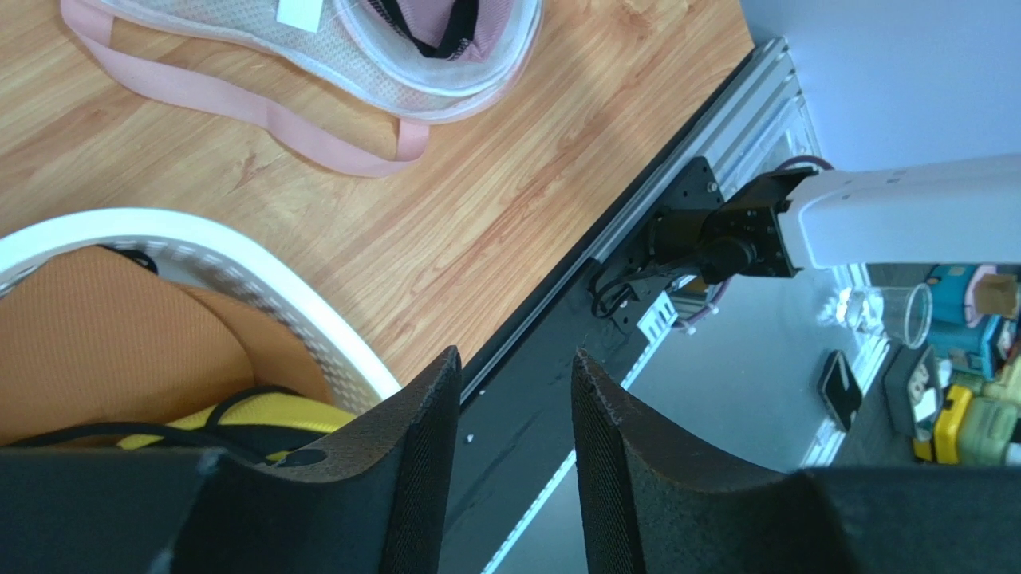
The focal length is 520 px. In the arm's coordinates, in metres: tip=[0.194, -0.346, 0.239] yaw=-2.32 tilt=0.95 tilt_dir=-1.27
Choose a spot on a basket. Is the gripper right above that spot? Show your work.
Basket: pixel (257, 278)
Going straight down, the gripper lands at: (316, 295)
Error right in the image: about -0.047 m
Error up in the image: about 0.017 m
Image right, in the arm's axes = (cos(yaw), sin(yaw)) = (cos(-2.32), sin(-2.32)) = (-0.681, -0.732)
Image up, in the arm's axes = (-sin(yaw), cos(yaw)) = (0.732, -0.681)
Move = error right * image right + error up * image up = -0.047 * (-0.681, -0.732) + 0.017 * (0.732, -0.681) = (0.044, 0.023) m
New position = tip + move = (0.194, -0.346) + (0.044, 0.023) = (0.238, -0.323) m
Length of the move = sqrt(0.044^2 + 0.023^2) = 0.050 m
Lined up (within 0.02 m)? 0.050 >= 0.02, so no
